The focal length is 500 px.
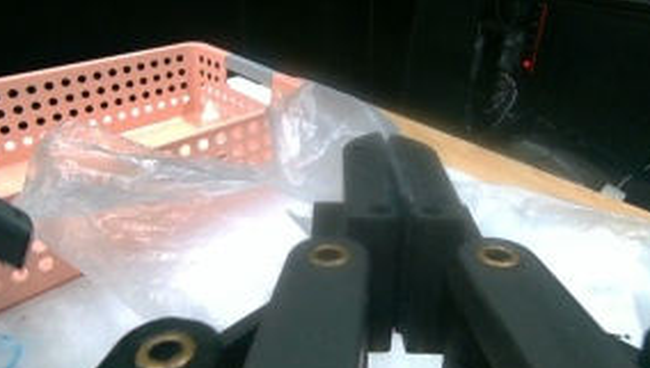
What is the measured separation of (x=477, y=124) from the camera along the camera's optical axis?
6.103ft

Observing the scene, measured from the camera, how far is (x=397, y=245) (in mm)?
82

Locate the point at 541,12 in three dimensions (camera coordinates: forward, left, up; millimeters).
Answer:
(1748, -787, 625)

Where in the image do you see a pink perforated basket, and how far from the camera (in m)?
(90,92), 0.491 m

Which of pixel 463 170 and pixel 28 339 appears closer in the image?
pixel 28 339

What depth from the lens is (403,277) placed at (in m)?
0.082

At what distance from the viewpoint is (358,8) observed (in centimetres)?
147.5

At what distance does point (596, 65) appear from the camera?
1627 millimetres

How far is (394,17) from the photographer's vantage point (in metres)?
1.499

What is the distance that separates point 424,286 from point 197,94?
20.61 inches

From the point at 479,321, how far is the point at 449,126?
176.9 centimetres

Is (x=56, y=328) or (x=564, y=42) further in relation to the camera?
(x=564, y=42)

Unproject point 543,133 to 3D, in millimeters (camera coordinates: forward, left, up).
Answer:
(1871, -842, 194)

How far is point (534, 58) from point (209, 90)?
1.608 metres

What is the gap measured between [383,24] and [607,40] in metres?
0.748

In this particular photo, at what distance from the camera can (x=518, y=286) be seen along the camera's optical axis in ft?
0.211

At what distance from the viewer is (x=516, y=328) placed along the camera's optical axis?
5.7 cm

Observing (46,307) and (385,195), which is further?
(46,307)
